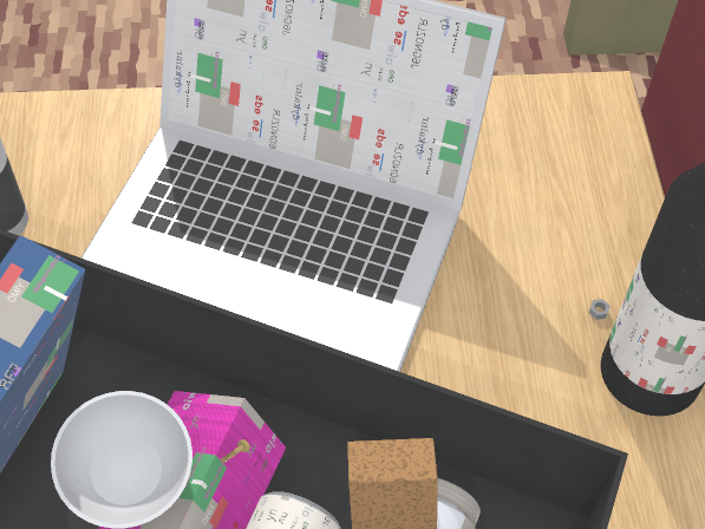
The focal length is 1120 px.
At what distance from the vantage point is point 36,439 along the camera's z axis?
94.5cm

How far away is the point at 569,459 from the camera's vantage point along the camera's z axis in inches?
33.62

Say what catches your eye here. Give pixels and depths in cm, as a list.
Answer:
- bowl (122, 459): 84.4 cm
- box (392, 487): 78.8 cm
- bottle (698, 274): 80.6 cm

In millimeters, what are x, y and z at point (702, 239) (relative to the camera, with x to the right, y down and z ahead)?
(242, -18, 785)

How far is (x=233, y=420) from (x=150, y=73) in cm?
141.4

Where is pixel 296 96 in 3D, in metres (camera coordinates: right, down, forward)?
(-0.053, -0.161, 1.073)

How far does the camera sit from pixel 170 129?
1136 mm

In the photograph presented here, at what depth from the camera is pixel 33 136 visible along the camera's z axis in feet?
3.75

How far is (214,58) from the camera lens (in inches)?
42.51

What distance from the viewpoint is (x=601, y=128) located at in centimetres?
116.2

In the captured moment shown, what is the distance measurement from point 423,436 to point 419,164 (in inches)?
11.05

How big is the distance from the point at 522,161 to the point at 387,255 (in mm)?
188

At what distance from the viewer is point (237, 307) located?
1015 mm

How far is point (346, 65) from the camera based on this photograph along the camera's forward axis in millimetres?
1041
